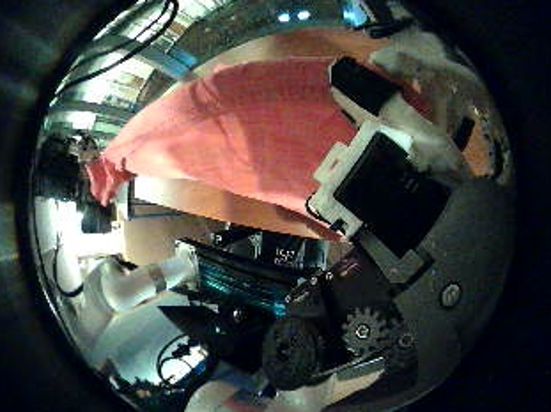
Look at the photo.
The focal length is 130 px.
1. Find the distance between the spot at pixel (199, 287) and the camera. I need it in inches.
about 15.8in
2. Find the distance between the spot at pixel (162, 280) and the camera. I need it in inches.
about 11.1in
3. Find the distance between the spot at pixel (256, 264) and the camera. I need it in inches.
about 13.6in
